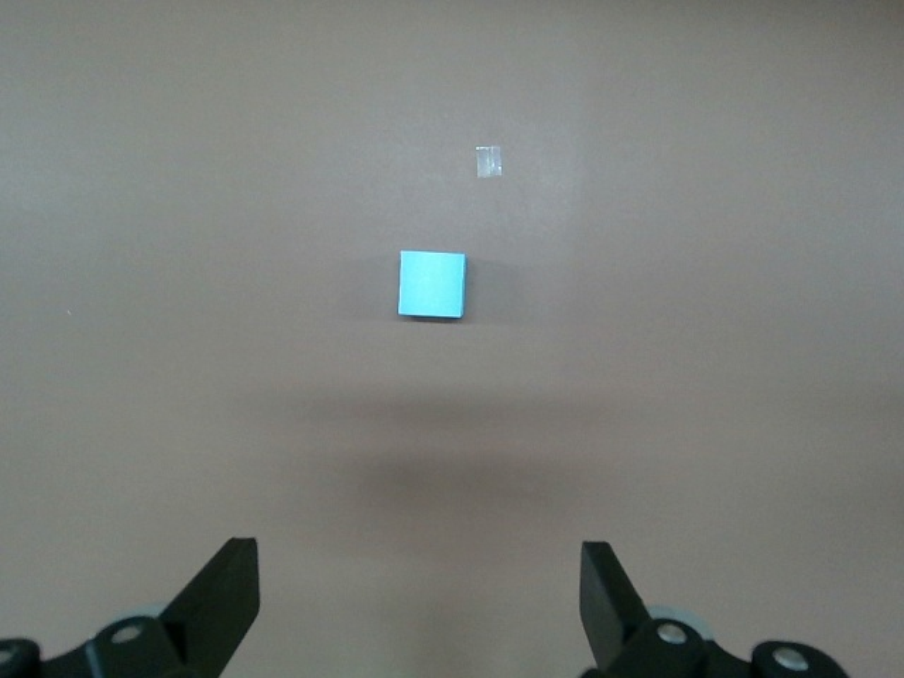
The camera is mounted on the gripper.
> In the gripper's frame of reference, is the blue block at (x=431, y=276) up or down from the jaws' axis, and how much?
up 3.8 inches
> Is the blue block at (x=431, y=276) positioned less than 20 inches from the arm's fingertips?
yes
